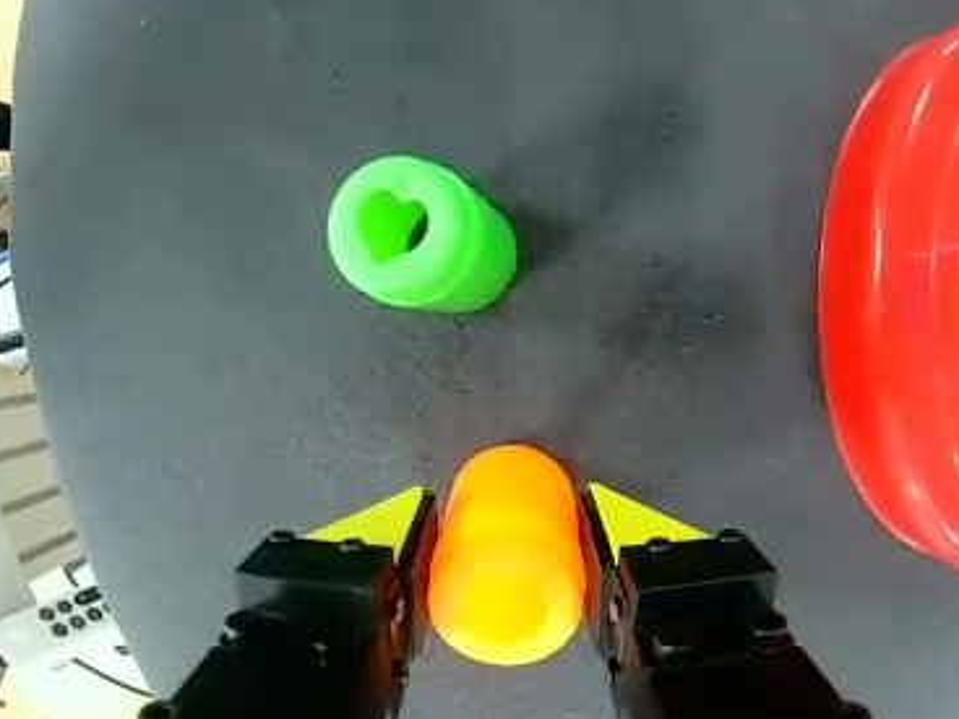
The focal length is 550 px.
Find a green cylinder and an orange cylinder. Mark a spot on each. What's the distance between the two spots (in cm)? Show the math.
Green cylinder: at (457, 233), depth ~ 8.1 cm
Orange cylinder: at (509, 574), depth ~ 8.0 cm
Difference in the image plane ~ 5.4 cm
Depth difference = 8.1 - 8.0 = 0.1 cm
Straight-line distance = sqrt(difference in the image plane**2 + depth difference**2) = sqrt(5.4**2 + 0.1**2) = 5.4 cm
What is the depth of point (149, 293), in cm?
14.1
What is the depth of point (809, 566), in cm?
12.1
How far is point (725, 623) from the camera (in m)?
0.07
